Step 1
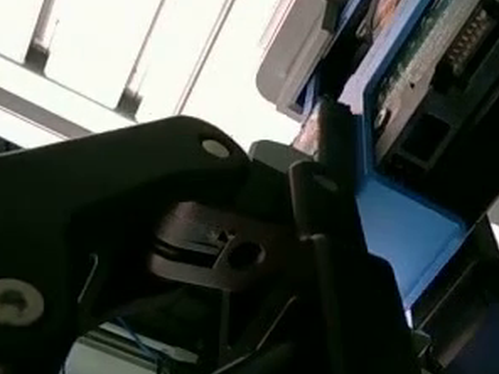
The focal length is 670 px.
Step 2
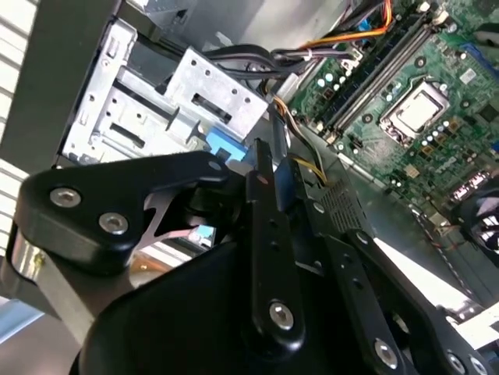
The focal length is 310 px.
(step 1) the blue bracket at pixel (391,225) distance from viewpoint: 12.3 cm
